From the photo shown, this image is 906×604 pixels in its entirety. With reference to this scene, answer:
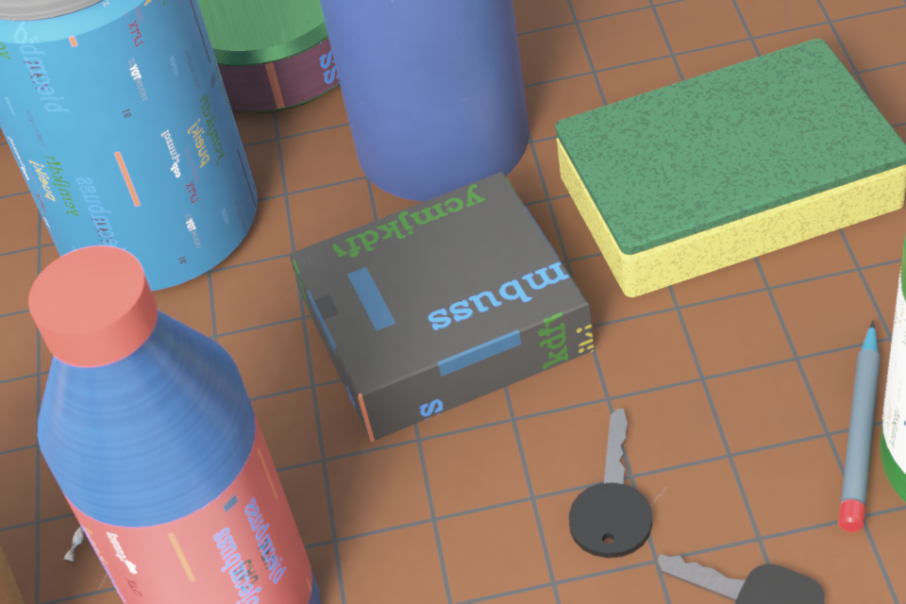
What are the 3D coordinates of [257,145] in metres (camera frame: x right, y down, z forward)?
(-0.083, -0.066, 0.682)

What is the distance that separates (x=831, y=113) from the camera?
0.607 meters

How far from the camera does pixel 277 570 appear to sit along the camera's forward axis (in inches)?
19.12

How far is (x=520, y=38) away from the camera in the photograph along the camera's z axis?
0.705 m

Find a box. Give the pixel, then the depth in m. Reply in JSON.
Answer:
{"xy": [442, 304], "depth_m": 0.573}

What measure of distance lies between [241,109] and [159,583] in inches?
11.02

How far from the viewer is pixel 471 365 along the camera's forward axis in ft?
1.846

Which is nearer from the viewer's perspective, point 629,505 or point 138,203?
point 629,505

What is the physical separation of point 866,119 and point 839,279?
6.2cm

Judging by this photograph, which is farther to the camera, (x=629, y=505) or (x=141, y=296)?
(x=629, y=505)

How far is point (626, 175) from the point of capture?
0.600 metres

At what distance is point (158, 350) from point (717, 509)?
0.684 ft

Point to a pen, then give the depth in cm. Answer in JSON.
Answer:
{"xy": [860, 435], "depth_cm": 53.7}

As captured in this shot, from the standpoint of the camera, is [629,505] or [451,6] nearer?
[629,505]

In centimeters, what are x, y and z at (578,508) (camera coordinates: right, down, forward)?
(4.2, 6.9, 53.8)

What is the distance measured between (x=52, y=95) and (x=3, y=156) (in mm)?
160

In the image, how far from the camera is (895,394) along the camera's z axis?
503 millimetres

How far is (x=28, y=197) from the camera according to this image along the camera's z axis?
0.679m

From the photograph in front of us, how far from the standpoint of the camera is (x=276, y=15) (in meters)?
0.681
